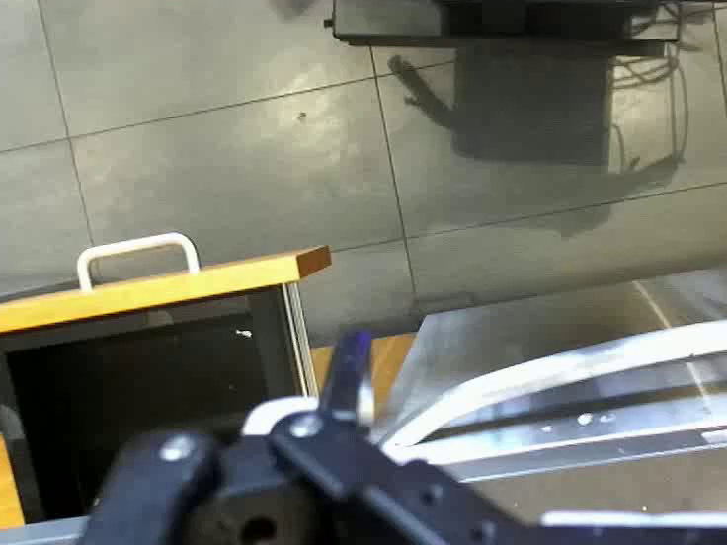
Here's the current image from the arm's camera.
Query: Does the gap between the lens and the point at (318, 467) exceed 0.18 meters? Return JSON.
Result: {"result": false}
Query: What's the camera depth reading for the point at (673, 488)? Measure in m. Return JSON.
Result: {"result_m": 0.47}
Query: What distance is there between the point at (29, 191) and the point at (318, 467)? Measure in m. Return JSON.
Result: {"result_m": 1.57}
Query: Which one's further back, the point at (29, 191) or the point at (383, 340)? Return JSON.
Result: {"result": "point at (29, 191)"}
